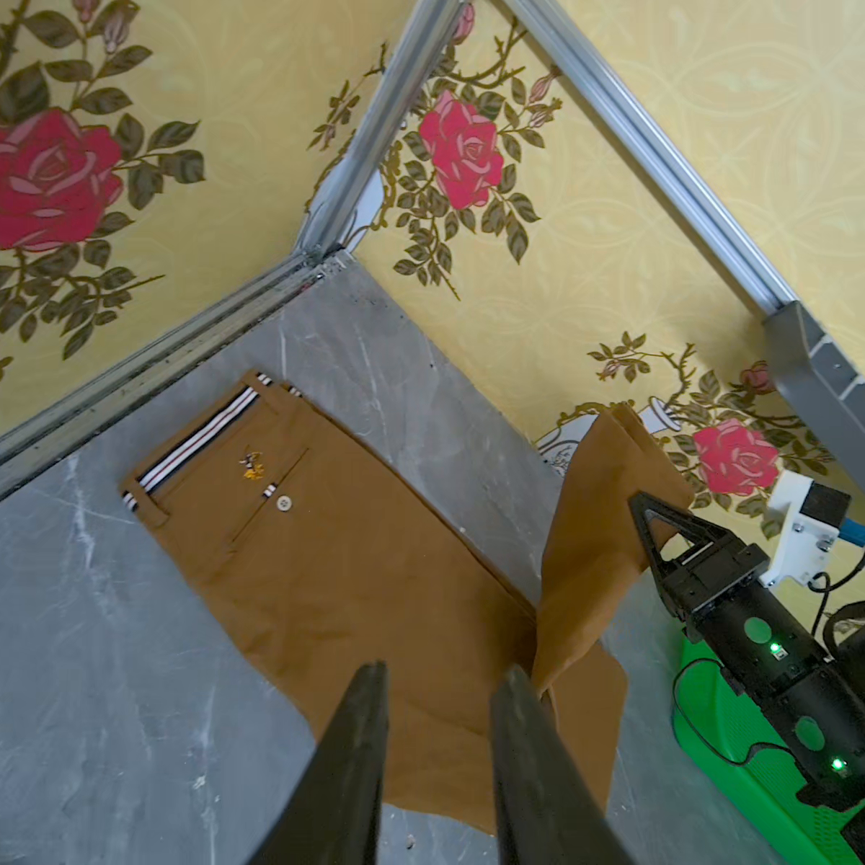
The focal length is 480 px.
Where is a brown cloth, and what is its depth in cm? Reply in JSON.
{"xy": [334, 578], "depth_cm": 52.7}
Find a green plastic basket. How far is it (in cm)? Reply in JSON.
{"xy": [796, 827], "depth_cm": 65.5}
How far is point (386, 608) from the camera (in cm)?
53.9
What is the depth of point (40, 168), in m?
0.300
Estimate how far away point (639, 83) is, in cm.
50.9
